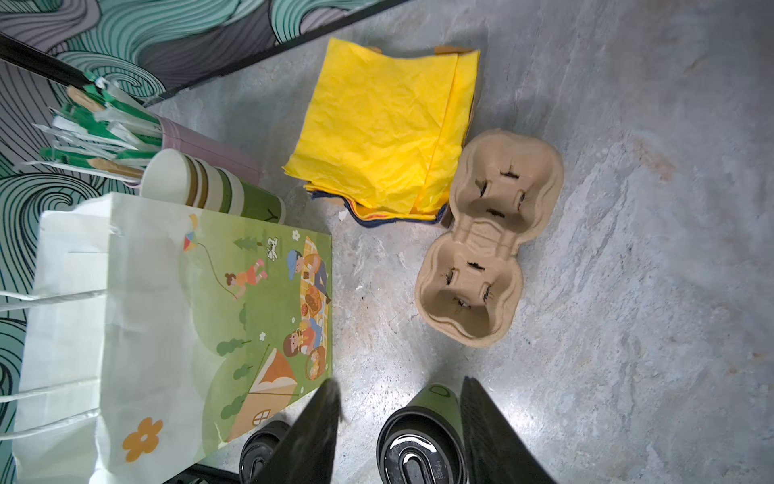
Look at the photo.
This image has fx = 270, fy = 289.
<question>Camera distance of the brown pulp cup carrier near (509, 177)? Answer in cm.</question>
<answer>about 32.1 centimeters</answer>
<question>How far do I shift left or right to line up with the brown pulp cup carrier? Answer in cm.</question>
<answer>right 13.3 centimeters</answer>
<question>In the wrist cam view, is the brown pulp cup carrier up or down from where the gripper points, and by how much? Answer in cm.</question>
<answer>up 0.5 centimeters</answer>
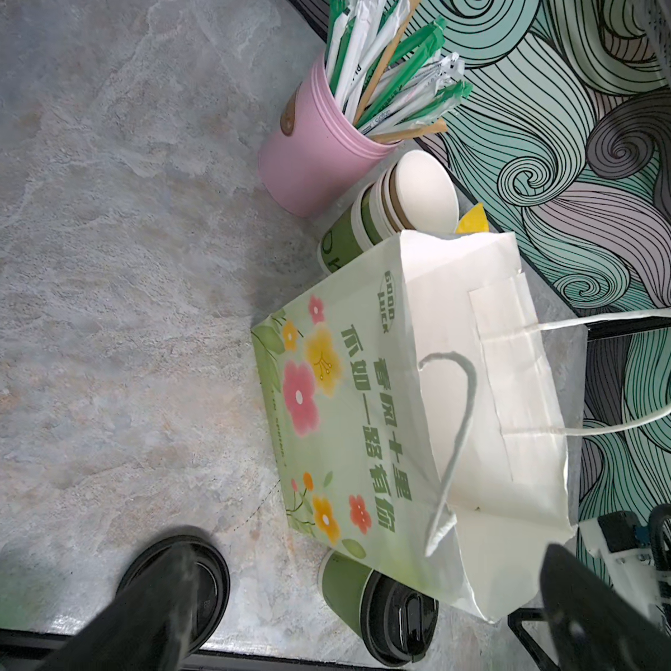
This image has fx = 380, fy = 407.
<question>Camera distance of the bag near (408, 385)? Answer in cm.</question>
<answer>about 21.1 centimeters</answer>
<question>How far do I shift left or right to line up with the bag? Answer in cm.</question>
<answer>right 2.2 centimeters</answer>
